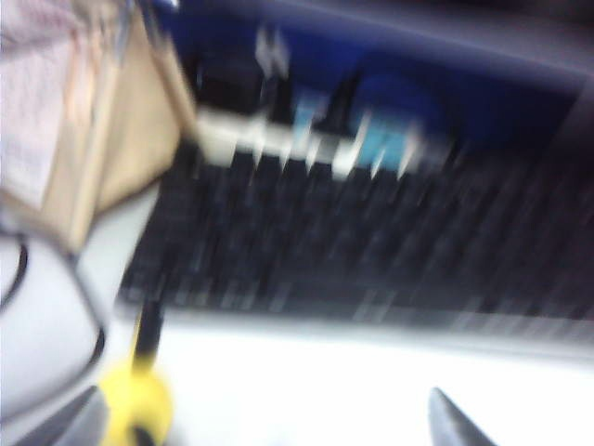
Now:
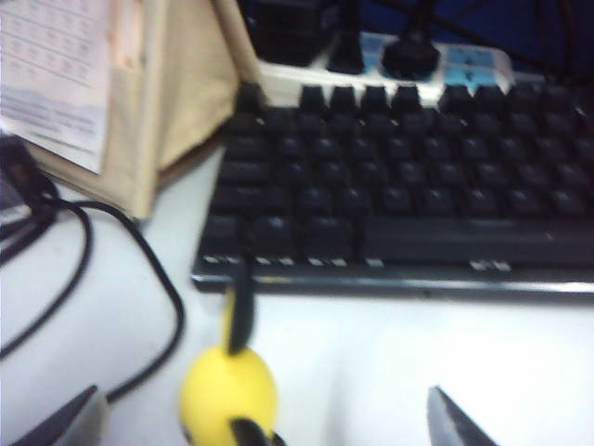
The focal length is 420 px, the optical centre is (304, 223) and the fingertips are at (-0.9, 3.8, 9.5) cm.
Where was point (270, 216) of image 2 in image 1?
[190, 263]
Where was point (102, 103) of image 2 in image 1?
[50, 151]
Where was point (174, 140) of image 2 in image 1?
[113, 184]
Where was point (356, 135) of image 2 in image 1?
[275, 198]
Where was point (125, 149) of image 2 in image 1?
[67, 191]
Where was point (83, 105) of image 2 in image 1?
[32, 151]
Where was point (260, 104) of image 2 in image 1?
[196, 163]
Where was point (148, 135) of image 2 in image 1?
[89, 182]
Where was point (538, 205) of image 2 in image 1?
[407, 271]
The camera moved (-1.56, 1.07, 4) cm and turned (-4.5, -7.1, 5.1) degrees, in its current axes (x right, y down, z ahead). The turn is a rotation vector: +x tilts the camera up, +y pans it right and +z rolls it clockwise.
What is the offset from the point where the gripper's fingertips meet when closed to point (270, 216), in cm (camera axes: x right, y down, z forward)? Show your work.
Match in image 1: (190, 263)
Lens distortion: small
Without the rotation = (190, 263) rotated by (4.5, 7.1, -5.1) degrees = (247, 237)
Shift in x = 247 - 270 = -23 px
Pixels from centre = 247 - 304 = -57 px
Depth = (focal length × move right - pixels from centre × move ahead) / shift = (420 × (-1.56) - (-57) × 4) / (-23) = (-655.2 - (-228)) / (-23) = -427.2 / (-23) = 18.6 cm
Right of the camera = (x - centre x) × depth / focal length = (270 - 304) × 18.6 / 420 = -1.5 cm
Down from the camera = (y - centre y) × depth / focal length = (216 - 223) × 18.6 / 420 = -0.3 cm
Offset = (right, down, depth) - fingertips = (-1.5, -0.3, 18.6) - (-0.9, 3.8, 9.5) = (-0.6, -4.1, 9.1) cm
Would the fingertips close on that exact spot? no
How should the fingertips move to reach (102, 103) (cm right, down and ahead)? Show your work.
Match in image 1: (50, 151)
Lens distortion: small
Without the rotation = (50, 151) rotated by (4.5, 7.1, -5.1) degrees = (107, 142)
Shift in y = 142 - 103 = 39 px
Pixels from centre = 142 - 223 = -81 px
Depth = (focal length × move down - pixels from centre × move ahead) / shift = (420 × 1.07 - (-81) × 4) / 39 = (449.4 - (-324)) / 39 = 773.4 / 39 = 19.8 cm
Right of the camera = (x - centre x) × depth / focal length = (102 - 304) × 19.8 / 420 = -9.5 cm
Down from the camera = (y - centre y) × depth / focal length = (103 - 223) × 19.8 / 420 = -5.7 cm
Offset = (right, down, depth) - fingertips = (-9.5, -5.7, 19.8) - (-0.9, 3.8, 9.5) = (-8.6, -9.5, 10.3) cm
Would the fingertips close on that exact spot? no
